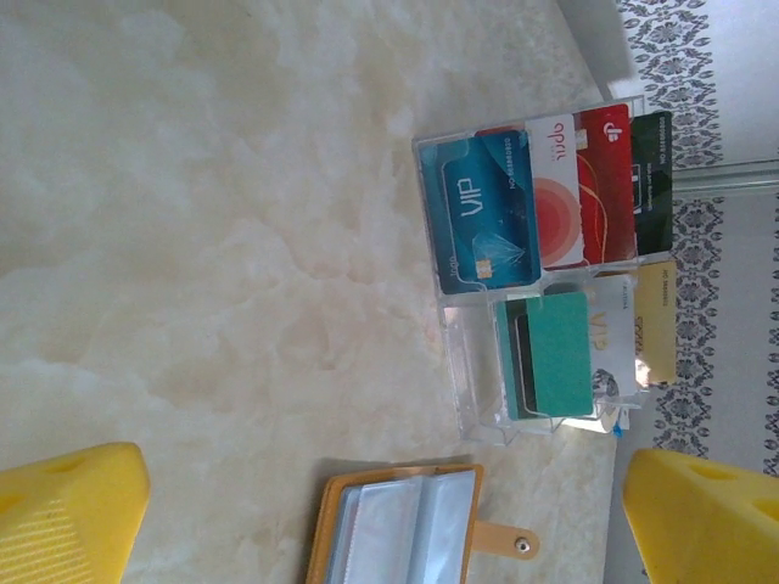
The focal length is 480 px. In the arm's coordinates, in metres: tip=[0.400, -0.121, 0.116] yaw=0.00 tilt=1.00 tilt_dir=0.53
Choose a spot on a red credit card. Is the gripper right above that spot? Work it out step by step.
Red credit card: pixel (604, 158)
Spot straight below the gripper: (134, 397)
Error right in the picture ≈ 0.222 m
Error up in the picture ≈ 0.111 m
Picture right, in the arm's axes = (cos(yaw), sin(yaw)) = (cos(0.00), sin(0.00)) = (1.000, 0.000)
Picture up, in the arm's axes = (-sin(yaw), cos(yaw)) = (0.000, 1.000)
Move = error right × picture right + error up × picture up = 0.222 × (1.000, 0.000) + 0.111 × (0.000, 1.000) = (0.222, 0.111) m
Target = tip + move = (0.400, -0.121) + (0.222, 0.111) = (0.622, -0.010) m
Distance to move = √(0.222² + 0.111²) = 0.248 m
Lined up (within 0.02 m)? 0.248 ≥ 0.02, so no
